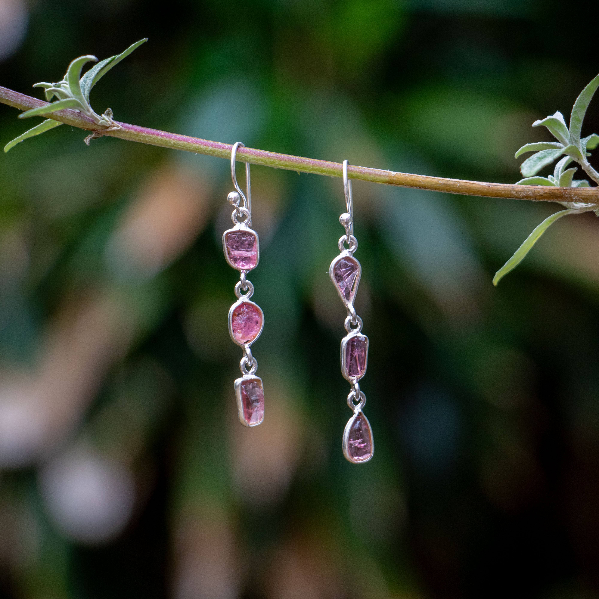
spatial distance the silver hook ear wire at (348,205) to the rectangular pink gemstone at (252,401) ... 37 millimeters
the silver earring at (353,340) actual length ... 51 millimeters
